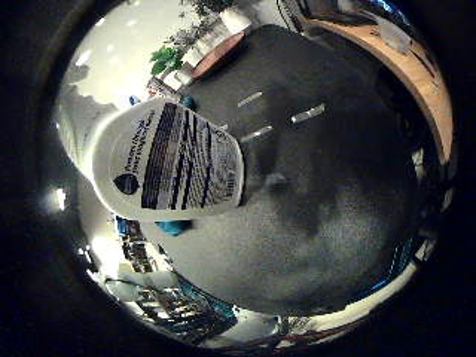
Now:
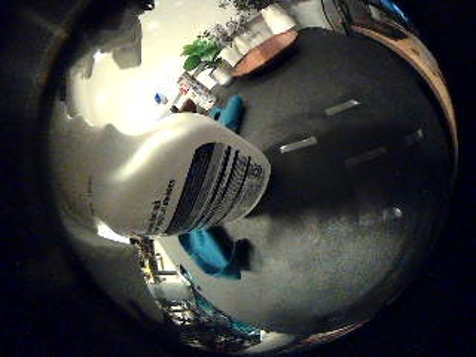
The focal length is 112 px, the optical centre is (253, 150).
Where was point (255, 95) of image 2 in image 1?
[204, 95]
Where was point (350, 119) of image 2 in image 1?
[253, 107]
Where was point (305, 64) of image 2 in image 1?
[243, 64]
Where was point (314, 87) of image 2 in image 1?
[239, 84]
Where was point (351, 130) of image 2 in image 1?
[251, 115]
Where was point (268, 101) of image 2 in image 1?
[210, 99]
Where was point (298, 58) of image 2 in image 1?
[241, 58]
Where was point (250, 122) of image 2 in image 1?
hidden
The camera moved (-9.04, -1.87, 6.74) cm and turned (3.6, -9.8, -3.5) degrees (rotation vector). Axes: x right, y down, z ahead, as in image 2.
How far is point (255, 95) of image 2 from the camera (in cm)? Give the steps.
In image 1: (204, 95)
Lens distortion: too large to triangulate
Depth ≈ 26.9 cm
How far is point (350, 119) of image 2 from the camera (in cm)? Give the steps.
In image 1: (253, 107)
Lens distortion: too large to triangulate
Depth ≈ 11.2 cm
